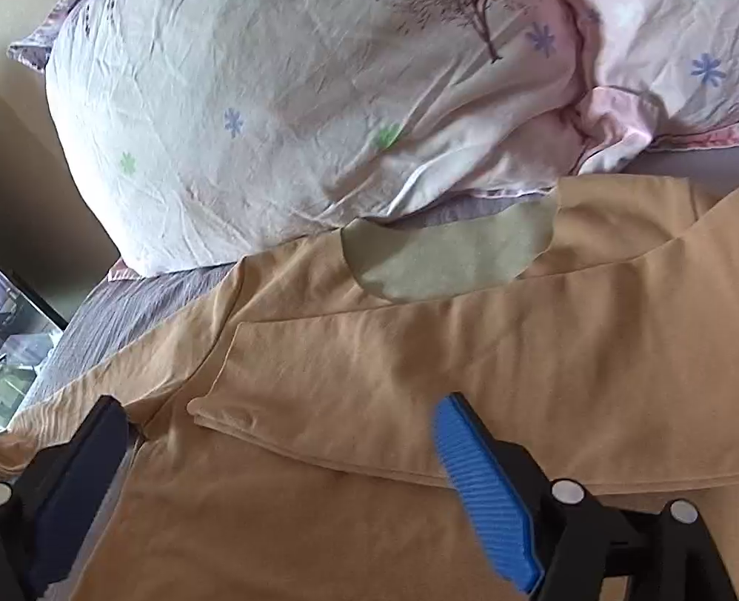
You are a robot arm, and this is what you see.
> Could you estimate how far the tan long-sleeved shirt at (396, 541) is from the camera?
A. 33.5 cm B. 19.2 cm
B. 19.2 cm
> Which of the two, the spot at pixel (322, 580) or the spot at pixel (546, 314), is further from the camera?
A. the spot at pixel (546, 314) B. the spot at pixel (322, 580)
A. the spot at pixel (546, 314)
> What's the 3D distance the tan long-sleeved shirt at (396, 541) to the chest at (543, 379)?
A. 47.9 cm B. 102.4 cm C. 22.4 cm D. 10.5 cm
D. 10.5 cm
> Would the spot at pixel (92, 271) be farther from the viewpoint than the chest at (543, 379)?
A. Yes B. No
A. Yes
